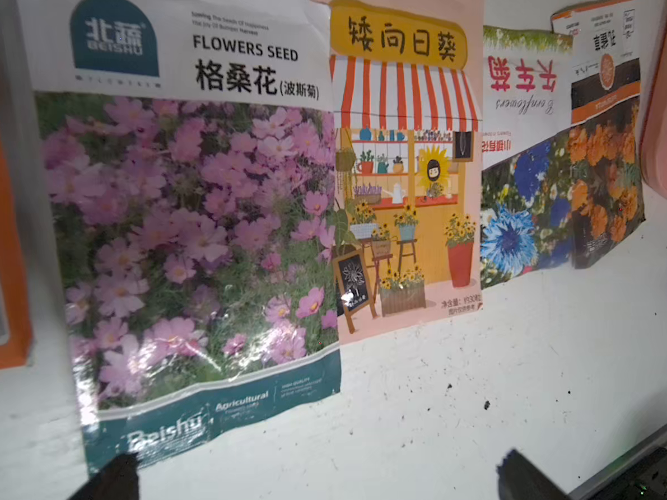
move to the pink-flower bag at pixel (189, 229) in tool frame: 51 mm to the left, 30 mm up and 73 mm forward
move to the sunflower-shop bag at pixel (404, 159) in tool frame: 45 mm to the right, 40 mm up and 135 mm forward
